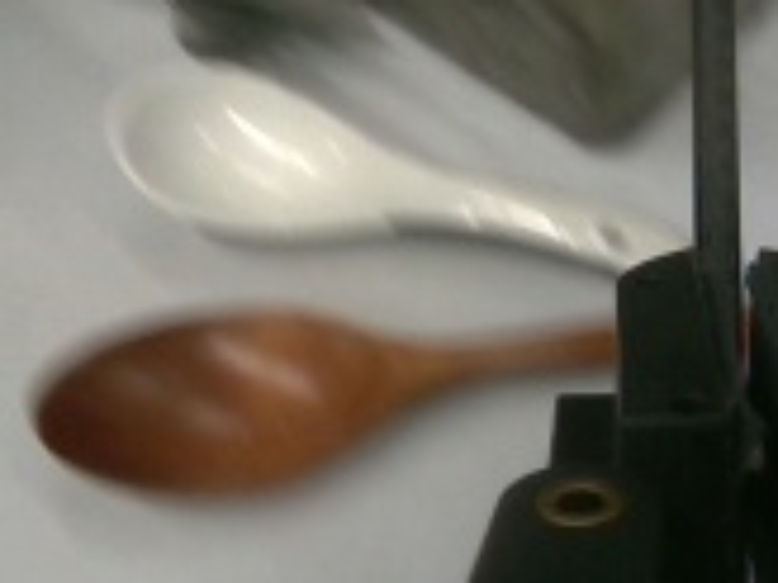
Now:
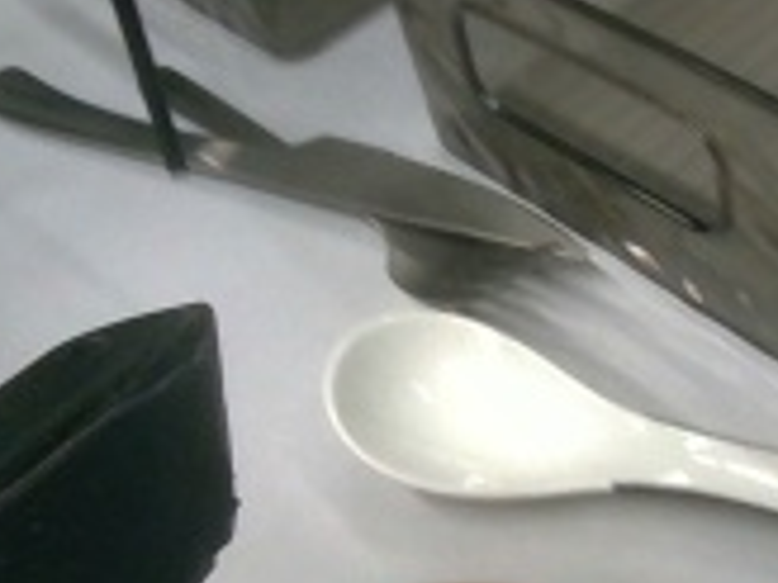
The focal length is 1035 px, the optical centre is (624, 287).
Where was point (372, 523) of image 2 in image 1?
[164, 262]
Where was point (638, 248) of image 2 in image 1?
[420, 17]
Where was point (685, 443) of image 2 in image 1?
[453, 185]
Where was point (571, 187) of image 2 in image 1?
out of view
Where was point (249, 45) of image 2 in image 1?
out of view
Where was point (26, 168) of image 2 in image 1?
out of view
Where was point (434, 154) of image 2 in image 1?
out of view
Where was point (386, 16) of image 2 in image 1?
out of view
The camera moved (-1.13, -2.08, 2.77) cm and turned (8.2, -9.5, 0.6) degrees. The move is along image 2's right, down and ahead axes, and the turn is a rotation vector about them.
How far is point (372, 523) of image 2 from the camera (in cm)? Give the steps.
Same point in image 1: (164, 262)
Lens distortion: small
Corrected for the turn = (164, 262) rotated by (-8.2, 9.5, -0.6) degrees = (355, 412)
Parallax in y = 412 - 523 = -111 px
Pixels from centre = 412 - 287 = 125 px
Depth = (focal length * move down - pixels from centre * move ahead) / parallax = (1035 * (-2.08) - 125 * 2.77) / (-111) = (-2152.8 - 346.25) / (-111) = -2499.05 / (-111) = 22.5 cm
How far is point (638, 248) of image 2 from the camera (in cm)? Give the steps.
Same point in image 1: (420, 17)
Lens distortion: small
Corrected for the turn = (420, 17) rotated by (-8.2, 9.5, -0.6) degrees = (596, 175)
Parallax in y = 175 - 248 = -73 px
Pixels from centre = 175 - 287 = -112 px
Depth = (focal length * move down - pixels from centre * move ahead) / parallax = (1035 * (-2.08) - (-112) * 2.77) / (-73) = (-2152.8 - (-310.24)) / (-73) = -1842.56 / (-73) = 25.2 cm
